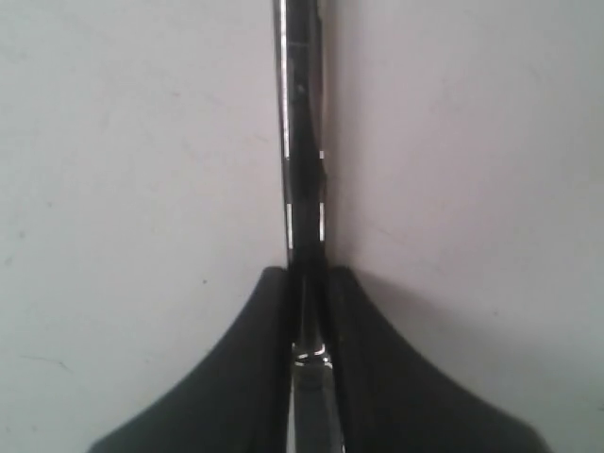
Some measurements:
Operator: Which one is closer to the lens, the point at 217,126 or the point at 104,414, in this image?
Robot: The point at 217,126, it seems.
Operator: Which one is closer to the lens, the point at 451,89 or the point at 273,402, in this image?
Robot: The point at 273,402, it seems.
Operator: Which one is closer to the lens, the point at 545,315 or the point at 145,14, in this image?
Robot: The point at 145,14, it seems.
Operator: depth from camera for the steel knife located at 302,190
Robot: Its depth is about 105 mm.
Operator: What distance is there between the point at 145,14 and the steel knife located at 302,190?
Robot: I get 51 mm.
